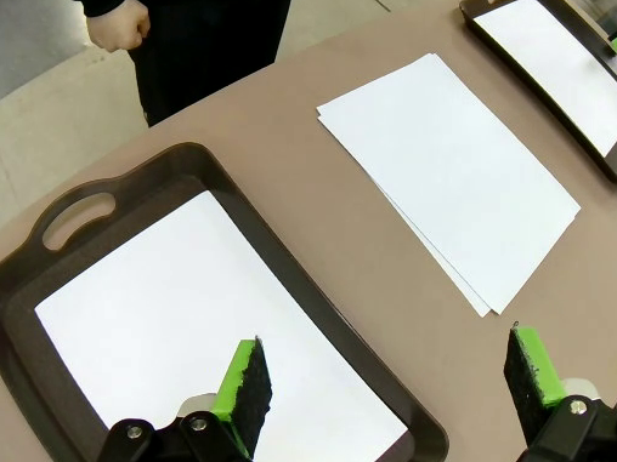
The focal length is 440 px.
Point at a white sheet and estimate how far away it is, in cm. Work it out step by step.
Position in the image: (468, 184)
Opposite edges: (369, 83), (540, 261)
Apparent size = √((540 − 369)² + (261 − 83)²) = 247 px
True size ≈ 29.9 cm
Depth = focal length × true size / apparent size = 440 × 29.9 / 247 = 53.3 cm
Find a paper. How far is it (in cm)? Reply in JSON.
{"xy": [522, 26], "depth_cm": 67.1}
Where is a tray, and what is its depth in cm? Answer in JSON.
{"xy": [71, 432], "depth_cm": 28.4}
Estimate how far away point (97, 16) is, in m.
0.465
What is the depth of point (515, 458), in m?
0.389
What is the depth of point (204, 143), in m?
0.433
